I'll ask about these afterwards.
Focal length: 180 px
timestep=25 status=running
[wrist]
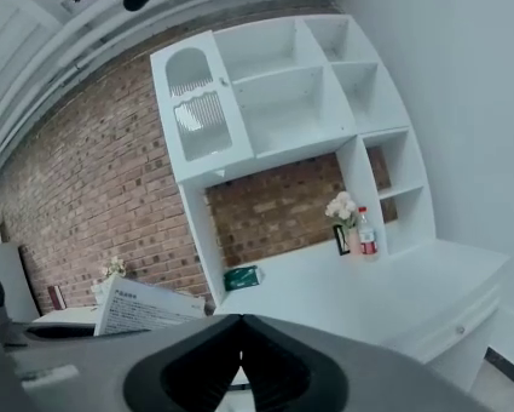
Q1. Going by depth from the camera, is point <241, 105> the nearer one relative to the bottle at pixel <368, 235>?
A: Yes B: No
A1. B

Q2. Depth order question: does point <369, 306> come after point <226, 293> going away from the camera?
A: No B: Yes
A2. A

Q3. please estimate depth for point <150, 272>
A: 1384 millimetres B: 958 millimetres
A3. B

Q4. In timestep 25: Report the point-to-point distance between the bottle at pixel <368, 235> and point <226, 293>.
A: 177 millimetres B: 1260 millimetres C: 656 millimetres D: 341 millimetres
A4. C

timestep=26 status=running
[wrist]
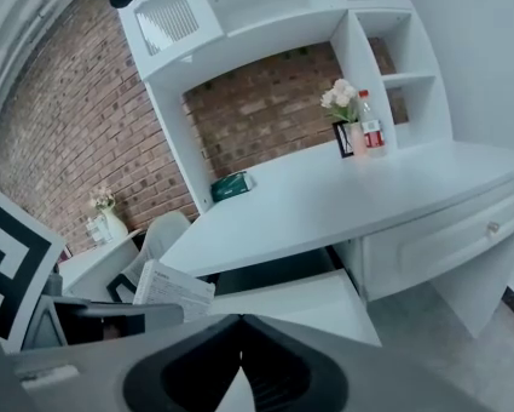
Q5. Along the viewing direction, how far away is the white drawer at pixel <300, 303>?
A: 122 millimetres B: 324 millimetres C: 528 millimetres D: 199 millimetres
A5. B

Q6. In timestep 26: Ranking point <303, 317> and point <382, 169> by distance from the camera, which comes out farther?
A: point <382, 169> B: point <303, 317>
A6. A

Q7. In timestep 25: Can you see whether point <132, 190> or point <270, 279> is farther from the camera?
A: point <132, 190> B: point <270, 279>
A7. A

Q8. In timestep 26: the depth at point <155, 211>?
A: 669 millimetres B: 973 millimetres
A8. B

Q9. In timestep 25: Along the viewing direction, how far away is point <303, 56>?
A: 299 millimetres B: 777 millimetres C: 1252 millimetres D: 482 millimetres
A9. B

